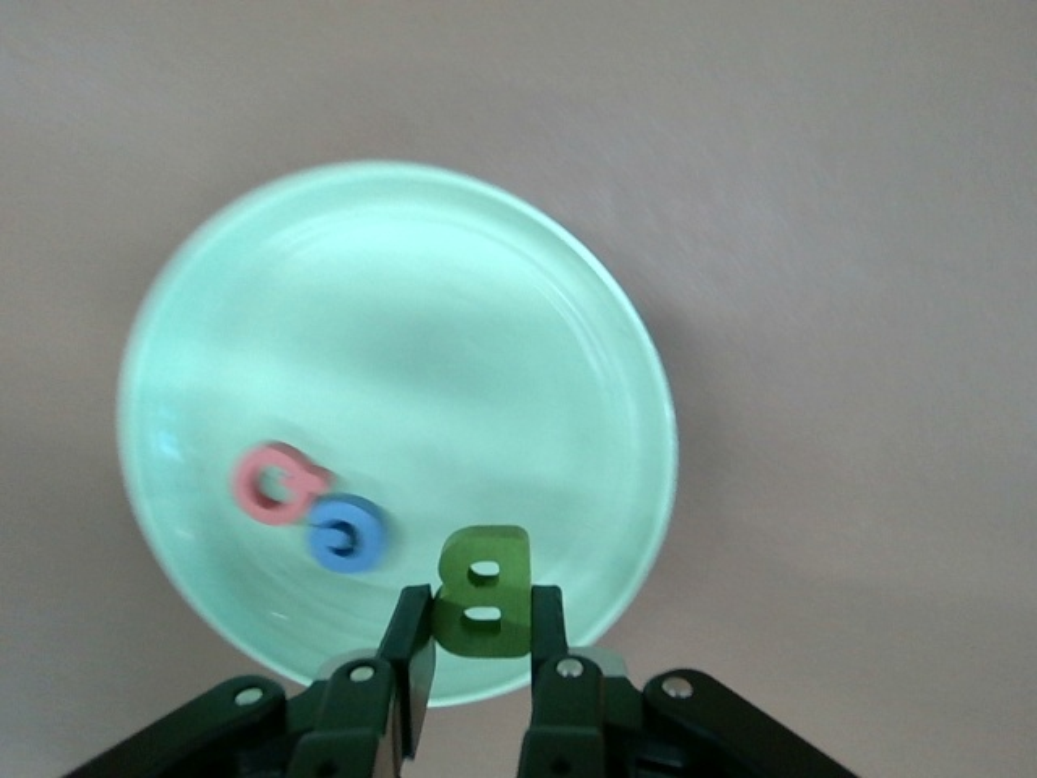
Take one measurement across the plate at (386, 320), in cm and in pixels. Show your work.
Real span ≈ 19.5 cm
Edges: (121, 450), (665, 377)
Span in the image = √((665 - 121)² + (450 - 377)²) = 549 px
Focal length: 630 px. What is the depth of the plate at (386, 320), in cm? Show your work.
Depth = focal length × real span / span in the image = 630 × 19.5 / 549 = 22.4 cm
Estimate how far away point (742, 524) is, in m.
0.241
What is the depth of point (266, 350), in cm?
23.8
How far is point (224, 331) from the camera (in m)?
0.234
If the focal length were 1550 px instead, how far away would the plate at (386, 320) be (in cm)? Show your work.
Depth = focal length × real span / span in the image = 1550 × 19.5 / 549 = 55.1 cm
